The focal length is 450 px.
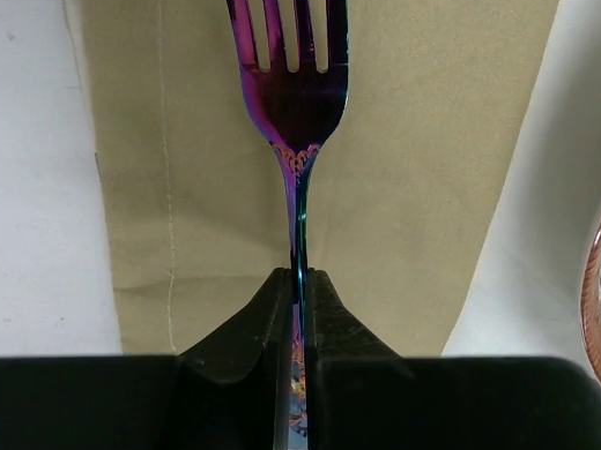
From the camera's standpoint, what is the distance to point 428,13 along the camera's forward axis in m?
0.117

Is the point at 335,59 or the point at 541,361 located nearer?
the point at 541,361

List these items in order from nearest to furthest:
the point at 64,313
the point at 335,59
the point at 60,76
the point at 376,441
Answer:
1. the point at 376,441
2. the point at 335,59
3. the point at 60,76
4. the point at 64,313

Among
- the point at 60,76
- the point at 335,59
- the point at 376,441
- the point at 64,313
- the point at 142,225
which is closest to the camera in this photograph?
the point at 376,441

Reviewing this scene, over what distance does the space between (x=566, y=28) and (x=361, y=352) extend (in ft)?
0.341

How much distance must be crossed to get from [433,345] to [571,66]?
0.381 ft

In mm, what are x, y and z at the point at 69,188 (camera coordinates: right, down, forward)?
(-77, -12, 154)

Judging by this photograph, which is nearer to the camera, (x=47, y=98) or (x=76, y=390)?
(x=76, y=390)

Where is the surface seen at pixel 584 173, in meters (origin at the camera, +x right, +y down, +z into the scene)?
(0.091, -0.017, 0.140)

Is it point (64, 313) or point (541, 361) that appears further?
point (64, 313)

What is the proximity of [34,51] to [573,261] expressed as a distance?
18.8 cm

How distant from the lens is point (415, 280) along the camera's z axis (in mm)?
167

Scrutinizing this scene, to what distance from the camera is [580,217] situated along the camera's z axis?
149 mm

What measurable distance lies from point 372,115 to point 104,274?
0.381 feet

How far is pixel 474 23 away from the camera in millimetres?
118

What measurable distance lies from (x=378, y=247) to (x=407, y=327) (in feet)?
0.139

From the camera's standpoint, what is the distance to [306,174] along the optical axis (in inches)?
4.88

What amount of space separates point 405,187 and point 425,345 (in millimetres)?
77

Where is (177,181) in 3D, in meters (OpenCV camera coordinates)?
(-0.040, -0.014, 0.149)

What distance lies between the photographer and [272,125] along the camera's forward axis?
118 millimetres

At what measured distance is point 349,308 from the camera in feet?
0.578

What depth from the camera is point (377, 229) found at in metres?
0.155

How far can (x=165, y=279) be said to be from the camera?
172 mm
